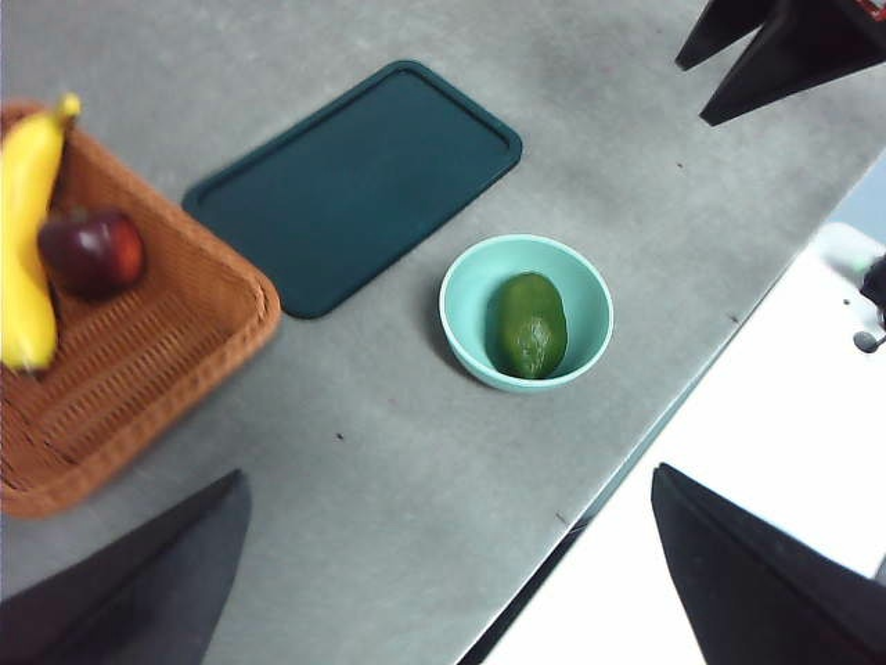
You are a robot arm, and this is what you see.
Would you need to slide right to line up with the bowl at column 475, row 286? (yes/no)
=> yes
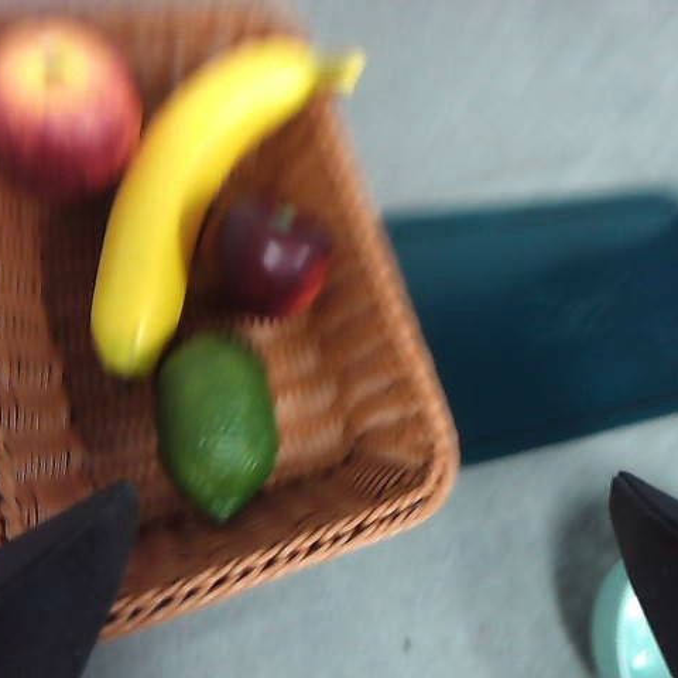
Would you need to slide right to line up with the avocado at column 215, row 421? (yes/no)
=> no
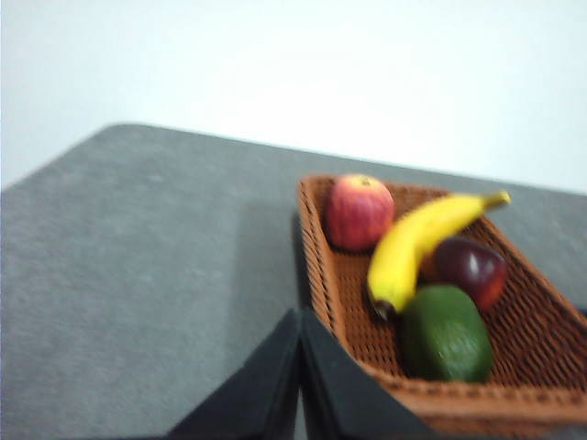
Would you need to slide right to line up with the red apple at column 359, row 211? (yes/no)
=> yes
